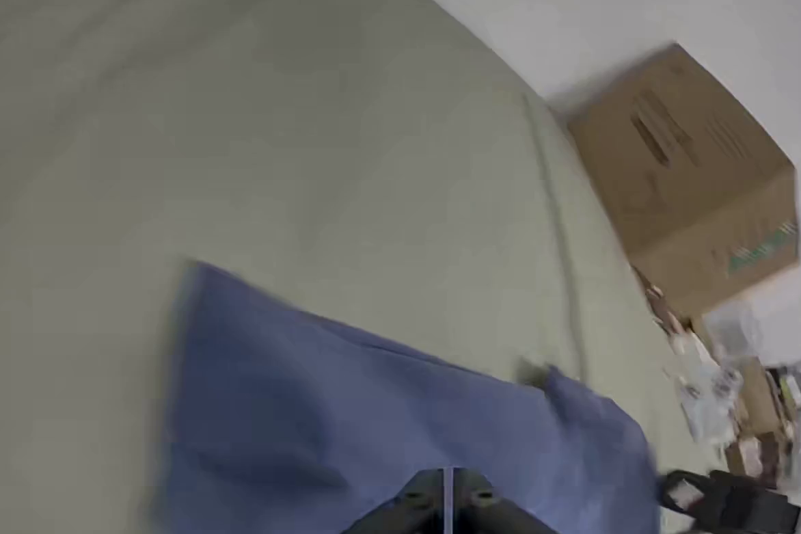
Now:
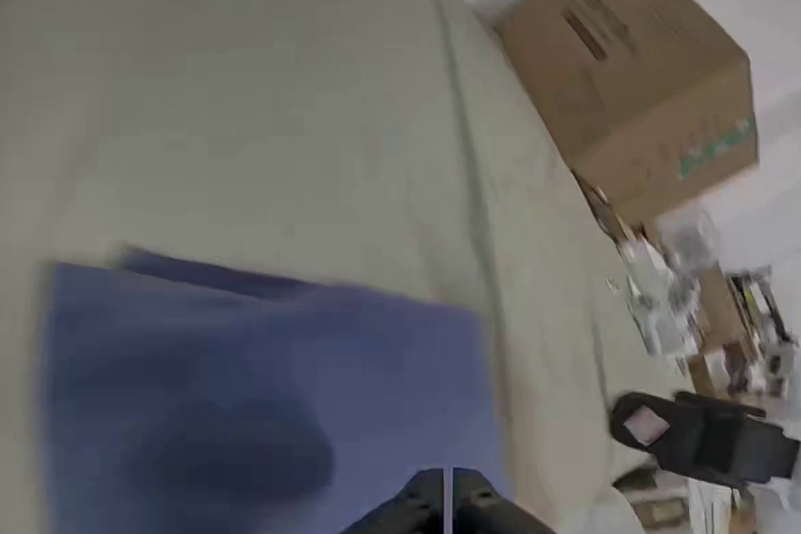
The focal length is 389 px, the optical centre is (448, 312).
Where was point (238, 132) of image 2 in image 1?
[425, 227]
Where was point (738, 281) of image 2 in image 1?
[776, 373]
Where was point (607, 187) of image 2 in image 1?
[661, 284]
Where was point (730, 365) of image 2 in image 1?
[763, 454]
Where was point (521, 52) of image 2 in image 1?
[592, 152]
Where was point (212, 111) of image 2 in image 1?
[405, 206]
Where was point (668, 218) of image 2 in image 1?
[714, 313]
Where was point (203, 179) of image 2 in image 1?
[410, 264]
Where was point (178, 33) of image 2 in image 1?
[368, 127]
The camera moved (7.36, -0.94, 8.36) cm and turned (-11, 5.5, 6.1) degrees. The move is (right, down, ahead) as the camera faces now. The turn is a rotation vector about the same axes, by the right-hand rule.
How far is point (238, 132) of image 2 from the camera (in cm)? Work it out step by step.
In image 1: (425, 227)
Lens distortion: too large to triangulate
Estimated depth ≈ 20.4 cm
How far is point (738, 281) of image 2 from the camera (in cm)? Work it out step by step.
In image 1: (776, 373)
Lens distortion: too large to triangulate
Estimated depth ≈ 220.6 cm
